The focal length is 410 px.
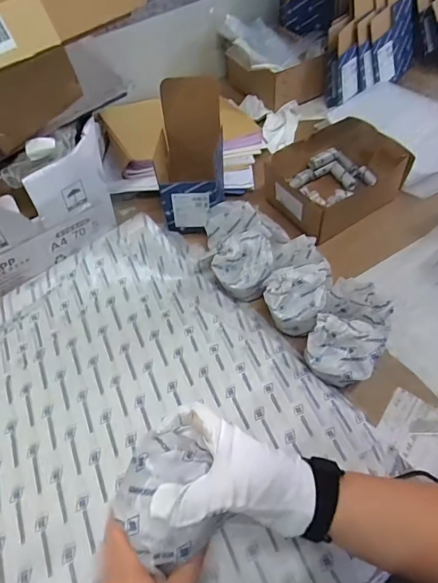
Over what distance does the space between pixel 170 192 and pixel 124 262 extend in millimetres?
135

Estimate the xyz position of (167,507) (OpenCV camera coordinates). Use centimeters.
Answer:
(-3.8, 16.0, 30.0)

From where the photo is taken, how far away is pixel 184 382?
1.798 feet

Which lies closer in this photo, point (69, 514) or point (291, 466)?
point (291, 466)

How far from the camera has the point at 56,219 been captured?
59.8cm

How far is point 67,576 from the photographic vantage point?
42.6cm

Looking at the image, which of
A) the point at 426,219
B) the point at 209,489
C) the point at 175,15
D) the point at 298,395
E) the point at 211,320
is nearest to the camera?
the point at 209,489

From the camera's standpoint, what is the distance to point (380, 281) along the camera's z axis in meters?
0.656

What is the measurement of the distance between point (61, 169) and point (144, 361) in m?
0.285

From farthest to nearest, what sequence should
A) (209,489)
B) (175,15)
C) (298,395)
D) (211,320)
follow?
(175,15), (211,320), (298,395), (209,489)

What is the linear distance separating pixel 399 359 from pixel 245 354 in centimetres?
22.7

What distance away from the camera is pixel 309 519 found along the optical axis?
0.320 metres

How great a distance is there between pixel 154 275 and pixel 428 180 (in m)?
0.617

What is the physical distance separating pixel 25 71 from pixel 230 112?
1.566 feet

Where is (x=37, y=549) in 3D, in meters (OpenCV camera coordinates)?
(-0.195, 0.278, 0.438)

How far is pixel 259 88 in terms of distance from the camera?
3.042ft

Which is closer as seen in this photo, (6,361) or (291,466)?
(291,466)

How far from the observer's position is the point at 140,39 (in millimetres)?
834

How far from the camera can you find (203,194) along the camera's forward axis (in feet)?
2.177

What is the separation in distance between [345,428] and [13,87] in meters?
0.593

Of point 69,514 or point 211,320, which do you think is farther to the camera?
point 211,320

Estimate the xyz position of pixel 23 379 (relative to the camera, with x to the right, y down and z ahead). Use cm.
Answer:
(-26.7, 12.1, 55.5)

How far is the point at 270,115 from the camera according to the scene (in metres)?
0.900
